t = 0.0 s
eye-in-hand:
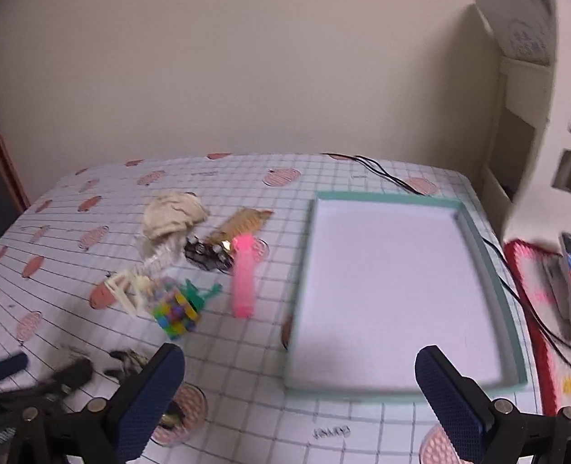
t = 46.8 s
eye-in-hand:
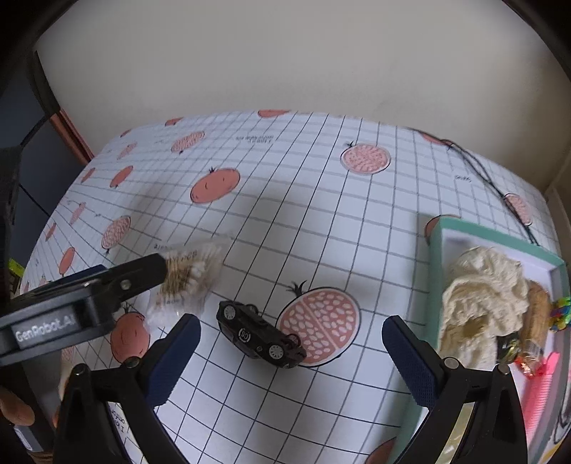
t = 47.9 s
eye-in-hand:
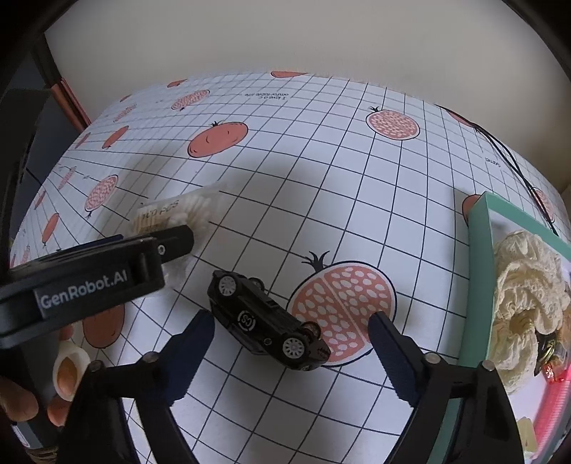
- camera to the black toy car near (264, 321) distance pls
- Close to 3.7 in.
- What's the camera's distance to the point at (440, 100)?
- Around 8.9 in.
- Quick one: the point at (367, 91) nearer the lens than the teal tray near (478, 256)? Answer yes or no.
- No
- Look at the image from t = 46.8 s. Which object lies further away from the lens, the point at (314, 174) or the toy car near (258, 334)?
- That's the point at (314, 174).
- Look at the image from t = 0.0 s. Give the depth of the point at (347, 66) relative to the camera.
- Approximately 20.2 in.
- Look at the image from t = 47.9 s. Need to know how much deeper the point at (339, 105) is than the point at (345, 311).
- Close to 3.7 in.
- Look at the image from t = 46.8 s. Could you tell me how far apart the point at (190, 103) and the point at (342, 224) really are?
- My estimate is 21.6 in.
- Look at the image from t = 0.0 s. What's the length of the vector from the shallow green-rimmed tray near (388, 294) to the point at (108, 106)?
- About 36.7 in, straight-line.
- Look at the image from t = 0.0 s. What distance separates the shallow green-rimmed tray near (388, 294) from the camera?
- Its depth is about 11.2 in.
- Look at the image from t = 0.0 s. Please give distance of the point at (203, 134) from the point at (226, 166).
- Around 7.5 in, point to point.
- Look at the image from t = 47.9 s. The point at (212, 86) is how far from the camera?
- 11.4 in from the camera.
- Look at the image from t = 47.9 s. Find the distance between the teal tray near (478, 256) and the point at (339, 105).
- Looks like 8.7 in.
